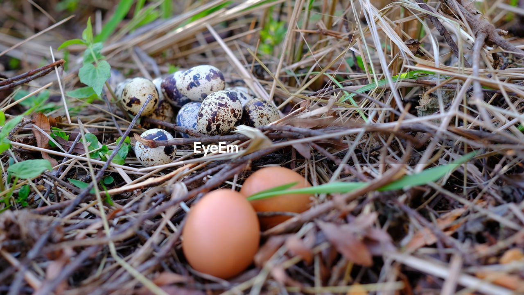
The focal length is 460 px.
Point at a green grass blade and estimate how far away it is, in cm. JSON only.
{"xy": [353, 186], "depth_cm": 26.4}
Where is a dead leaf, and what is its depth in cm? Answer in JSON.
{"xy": [430, 235], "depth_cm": 25.3}
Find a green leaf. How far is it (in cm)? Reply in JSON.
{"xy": [29, 168], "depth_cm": 29.6}
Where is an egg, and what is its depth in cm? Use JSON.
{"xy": [220, 234], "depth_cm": 25.3}
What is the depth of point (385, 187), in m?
0.264
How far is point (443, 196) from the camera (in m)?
0.287
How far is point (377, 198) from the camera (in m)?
0.266
